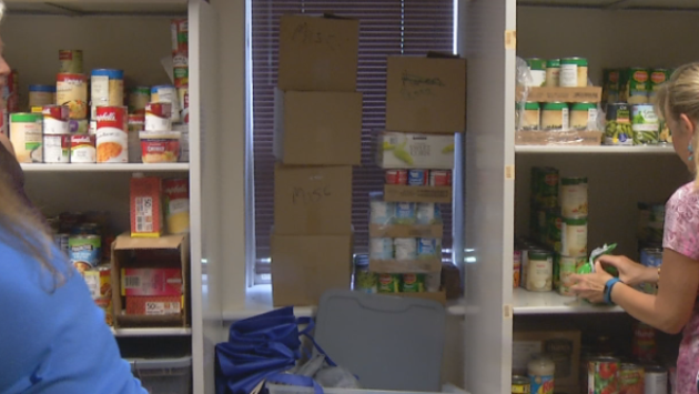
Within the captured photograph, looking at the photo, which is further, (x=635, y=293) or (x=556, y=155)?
(x=556, y=155)

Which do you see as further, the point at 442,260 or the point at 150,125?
the point at 442,260

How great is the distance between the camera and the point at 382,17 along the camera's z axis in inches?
129

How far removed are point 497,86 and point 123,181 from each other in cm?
139

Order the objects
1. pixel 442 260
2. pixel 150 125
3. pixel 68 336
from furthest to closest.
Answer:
pixel 442 260
pixel 150 125
pixel 68 336

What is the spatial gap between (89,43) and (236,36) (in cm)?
51

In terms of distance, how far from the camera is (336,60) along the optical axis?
2.90m

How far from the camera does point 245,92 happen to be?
3.18 m

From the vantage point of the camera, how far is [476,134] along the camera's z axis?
2.76 metres

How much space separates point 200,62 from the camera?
2565 mm

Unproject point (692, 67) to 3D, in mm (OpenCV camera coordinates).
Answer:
(910, -345, 2179)

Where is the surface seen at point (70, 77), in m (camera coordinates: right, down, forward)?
(-0.84, -0.36, 2.65)

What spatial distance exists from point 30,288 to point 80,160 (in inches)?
64.2

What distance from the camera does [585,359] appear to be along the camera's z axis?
9.00ft

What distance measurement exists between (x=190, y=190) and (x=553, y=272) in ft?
3.86

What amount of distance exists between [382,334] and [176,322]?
28.2 inches

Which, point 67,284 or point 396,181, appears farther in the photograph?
point 396,181

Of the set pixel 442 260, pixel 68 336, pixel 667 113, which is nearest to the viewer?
pixel 68 336

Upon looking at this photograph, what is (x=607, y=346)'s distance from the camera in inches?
111

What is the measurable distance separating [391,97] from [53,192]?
4.07 feet

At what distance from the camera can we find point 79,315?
113cm

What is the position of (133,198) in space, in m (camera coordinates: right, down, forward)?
(-0.65, 0.00, 2.63)

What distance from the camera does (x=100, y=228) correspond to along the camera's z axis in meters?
2.90
